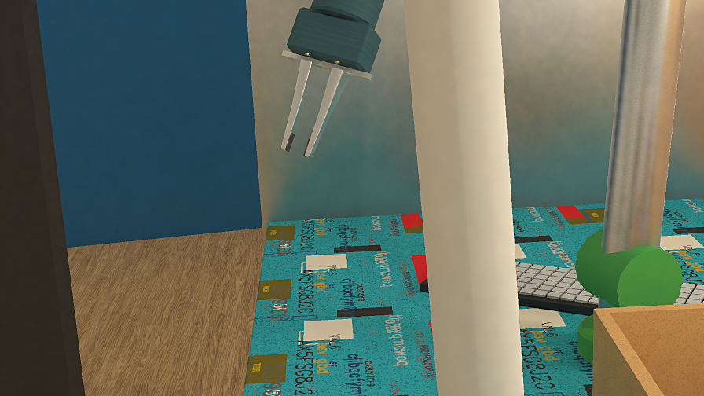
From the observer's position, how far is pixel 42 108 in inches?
100.61

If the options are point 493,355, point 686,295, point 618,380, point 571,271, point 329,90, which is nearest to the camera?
point 493,355

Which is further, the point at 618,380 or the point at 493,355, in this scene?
the point at 618,380

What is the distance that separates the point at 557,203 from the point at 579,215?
68 mm

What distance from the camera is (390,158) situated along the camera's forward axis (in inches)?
73.35

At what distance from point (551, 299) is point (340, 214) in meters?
0.543

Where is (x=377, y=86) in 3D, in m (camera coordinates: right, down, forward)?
(0.043, -0.187, 1.829)

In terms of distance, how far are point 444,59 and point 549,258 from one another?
1079 millimetres

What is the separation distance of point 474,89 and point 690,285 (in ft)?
3.107

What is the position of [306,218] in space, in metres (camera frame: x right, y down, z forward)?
(-0.079, 0.035, 1.887)

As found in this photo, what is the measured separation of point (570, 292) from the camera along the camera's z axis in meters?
1.447

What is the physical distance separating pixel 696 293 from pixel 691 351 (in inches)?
12.76

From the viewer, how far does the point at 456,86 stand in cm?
60.1

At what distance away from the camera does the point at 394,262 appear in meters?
1.648

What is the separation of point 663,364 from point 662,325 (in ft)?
0.140

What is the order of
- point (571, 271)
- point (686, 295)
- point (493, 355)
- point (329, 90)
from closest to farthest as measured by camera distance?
point (493, 355) < point (329, 90) < point (686, 295) < point (571, 271)

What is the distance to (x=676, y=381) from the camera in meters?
1.126

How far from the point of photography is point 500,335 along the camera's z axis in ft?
2.107

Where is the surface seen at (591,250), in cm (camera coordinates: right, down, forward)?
(27.8, 6.1, 127.3)

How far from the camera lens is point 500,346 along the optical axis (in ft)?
2.113

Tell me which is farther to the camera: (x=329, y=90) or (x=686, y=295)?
(x=686, y=295)

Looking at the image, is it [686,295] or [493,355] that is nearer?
[493,355]

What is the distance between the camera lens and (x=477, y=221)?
0.621 m
